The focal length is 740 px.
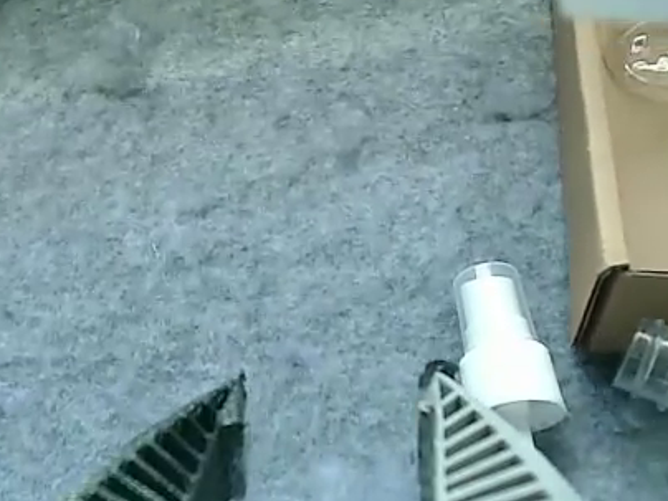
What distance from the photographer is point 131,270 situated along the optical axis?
0.233 metres

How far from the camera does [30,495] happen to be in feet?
0.639

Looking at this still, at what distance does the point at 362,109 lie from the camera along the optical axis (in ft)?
0.851

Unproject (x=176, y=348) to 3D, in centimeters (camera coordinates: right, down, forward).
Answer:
(-4.6, 2.9, 21.6)

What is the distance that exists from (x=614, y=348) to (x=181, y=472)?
12.7 centimetres

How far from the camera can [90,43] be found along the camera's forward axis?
0.295 m

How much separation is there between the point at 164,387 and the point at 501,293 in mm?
96

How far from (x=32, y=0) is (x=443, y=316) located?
0.741ft

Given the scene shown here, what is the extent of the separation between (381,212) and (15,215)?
0.125 metres

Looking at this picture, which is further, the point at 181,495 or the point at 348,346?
the point at 348,346

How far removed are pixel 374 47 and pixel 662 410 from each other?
0.509 ft

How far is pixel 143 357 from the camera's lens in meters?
0.215

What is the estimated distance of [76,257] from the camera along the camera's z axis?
0.238m

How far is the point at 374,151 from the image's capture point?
24.9 centimetres

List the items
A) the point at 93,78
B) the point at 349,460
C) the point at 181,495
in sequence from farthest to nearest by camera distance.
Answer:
the point at 93,78, the point at 349,460, the point at 181,495

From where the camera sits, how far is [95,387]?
0.693ft

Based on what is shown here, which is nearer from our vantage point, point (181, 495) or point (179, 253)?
point (181, 495)

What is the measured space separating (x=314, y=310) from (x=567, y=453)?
0.077 m

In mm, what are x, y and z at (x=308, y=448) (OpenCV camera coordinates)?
(-7, 52, 195)

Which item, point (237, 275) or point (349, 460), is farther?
point (237, 275)

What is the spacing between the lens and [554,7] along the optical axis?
257 mm

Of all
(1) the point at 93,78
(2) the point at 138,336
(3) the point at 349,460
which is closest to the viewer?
(3) the point at 349,460

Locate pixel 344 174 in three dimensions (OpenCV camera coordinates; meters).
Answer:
(0.003, -0.025, 0.245)
